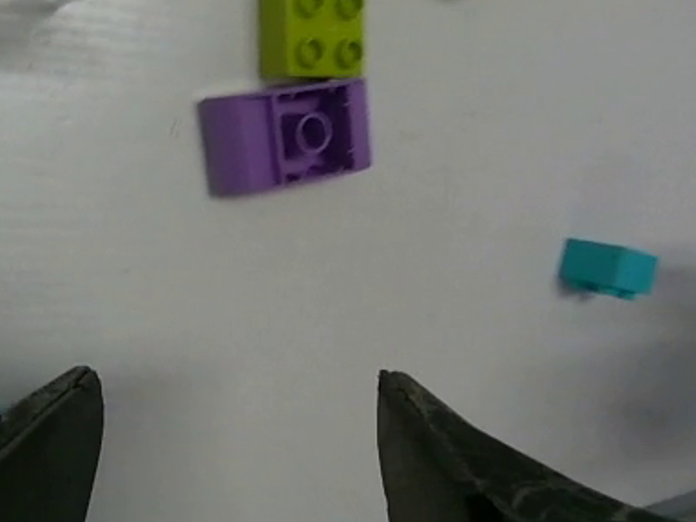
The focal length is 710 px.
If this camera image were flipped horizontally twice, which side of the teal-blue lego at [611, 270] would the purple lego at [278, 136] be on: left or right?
Left.
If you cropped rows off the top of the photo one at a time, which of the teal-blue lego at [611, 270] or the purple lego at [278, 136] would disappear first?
The purple lego.
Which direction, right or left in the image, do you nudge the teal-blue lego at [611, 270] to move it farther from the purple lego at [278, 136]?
Right.
